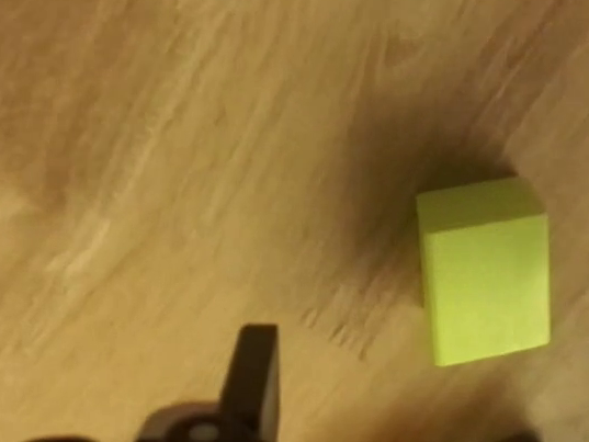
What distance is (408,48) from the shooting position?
0.189m

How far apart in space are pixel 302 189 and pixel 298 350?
0.044 metres

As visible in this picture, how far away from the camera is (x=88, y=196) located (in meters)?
0.191

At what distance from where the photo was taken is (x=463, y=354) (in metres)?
0.185

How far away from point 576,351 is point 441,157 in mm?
73

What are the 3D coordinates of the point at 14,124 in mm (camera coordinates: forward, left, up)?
(183, 62, 21)

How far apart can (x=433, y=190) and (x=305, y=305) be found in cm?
4.4

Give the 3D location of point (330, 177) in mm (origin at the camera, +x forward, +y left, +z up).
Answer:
(197, -9, 11)

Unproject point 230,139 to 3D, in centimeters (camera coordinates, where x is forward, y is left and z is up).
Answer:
(19.0, 1.5, 1.9)

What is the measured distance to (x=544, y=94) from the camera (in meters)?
0.197

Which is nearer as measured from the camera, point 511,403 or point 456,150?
point 456,150

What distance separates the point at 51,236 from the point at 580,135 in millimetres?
132

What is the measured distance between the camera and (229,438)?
113 millimetres

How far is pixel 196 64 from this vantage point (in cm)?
18.4

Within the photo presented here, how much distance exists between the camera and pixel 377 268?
206 millimetres

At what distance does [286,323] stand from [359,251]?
2.7 centimetres

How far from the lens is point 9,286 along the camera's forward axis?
0.640 ft

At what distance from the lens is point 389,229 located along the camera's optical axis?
203 millimetres

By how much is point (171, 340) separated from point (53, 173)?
50 mm

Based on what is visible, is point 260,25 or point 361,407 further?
point 361,407
